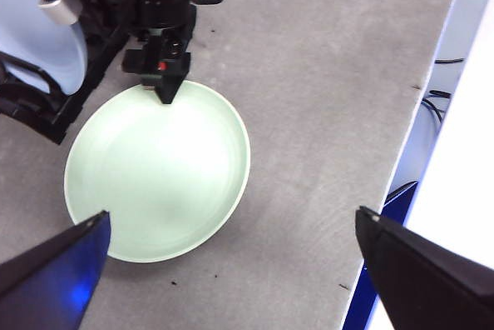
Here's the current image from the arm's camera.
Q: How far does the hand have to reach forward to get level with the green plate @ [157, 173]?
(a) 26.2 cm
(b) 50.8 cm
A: a
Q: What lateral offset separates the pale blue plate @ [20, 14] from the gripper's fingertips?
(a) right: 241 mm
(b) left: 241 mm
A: b
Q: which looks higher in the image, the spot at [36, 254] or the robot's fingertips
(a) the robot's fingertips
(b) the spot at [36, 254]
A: a
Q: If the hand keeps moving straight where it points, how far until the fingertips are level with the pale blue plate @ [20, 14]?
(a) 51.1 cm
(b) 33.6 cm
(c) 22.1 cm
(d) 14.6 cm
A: b
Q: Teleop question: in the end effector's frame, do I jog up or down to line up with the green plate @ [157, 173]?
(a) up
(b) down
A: b
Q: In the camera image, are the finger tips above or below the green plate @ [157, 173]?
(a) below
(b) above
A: a
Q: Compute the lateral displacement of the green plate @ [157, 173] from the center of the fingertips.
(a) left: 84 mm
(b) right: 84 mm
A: a
